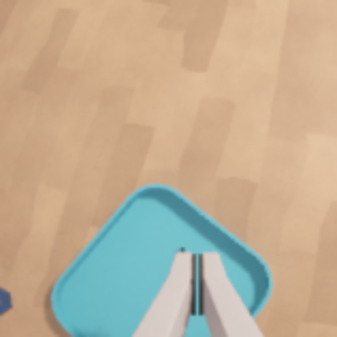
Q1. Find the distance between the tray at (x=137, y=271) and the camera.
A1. 23.5 cm

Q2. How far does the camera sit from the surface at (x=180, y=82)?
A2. 26.7 cm

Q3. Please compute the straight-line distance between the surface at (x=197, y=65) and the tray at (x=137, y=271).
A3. 15.6 cm

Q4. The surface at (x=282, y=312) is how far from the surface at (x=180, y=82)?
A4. 17.8 cm

